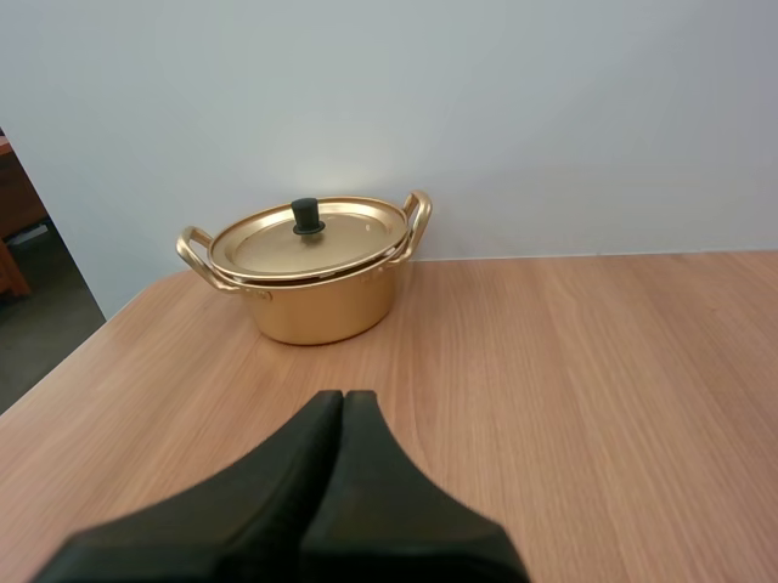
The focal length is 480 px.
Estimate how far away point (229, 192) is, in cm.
48.9
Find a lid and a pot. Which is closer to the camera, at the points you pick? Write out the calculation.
Lid: pixel (272, 239), depth ≈ 40.3 cm
Pot: pixel (322, 309), depth ≈ 36.2 cm
Compare the depths: 36.2 < 40.3
Closer: pot
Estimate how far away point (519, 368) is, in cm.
34.1
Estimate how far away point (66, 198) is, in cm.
51.2
